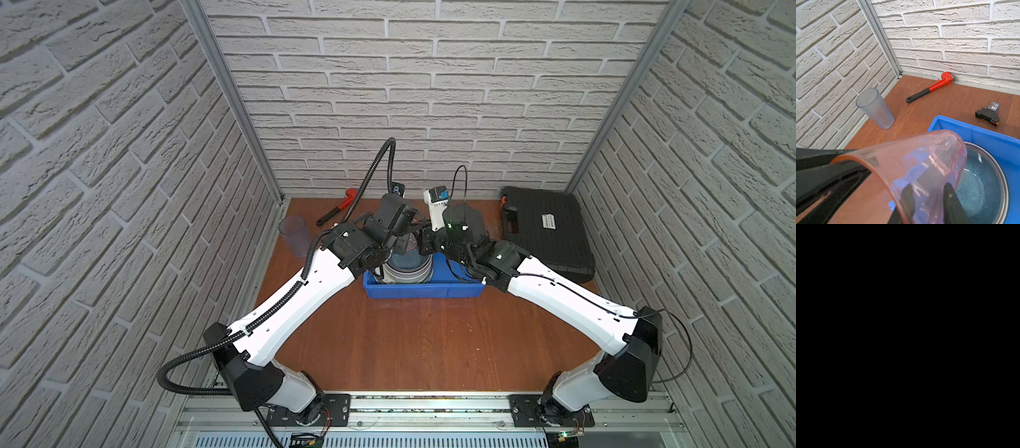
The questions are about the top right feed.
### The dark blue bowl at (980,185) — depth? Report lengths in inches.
10.4 inches

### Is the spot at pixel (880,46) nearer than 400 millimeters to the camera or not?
No

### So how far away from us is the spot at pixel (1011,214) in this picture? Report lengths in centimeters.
27.8 centimeters

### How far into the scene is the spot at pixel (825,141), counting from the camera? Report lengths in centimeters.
63.4 centimeters

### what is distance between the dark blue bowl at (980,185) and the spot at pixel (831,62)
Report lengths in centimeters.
60.9 centimeters

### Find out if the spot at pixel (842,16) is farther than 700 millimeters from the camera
No

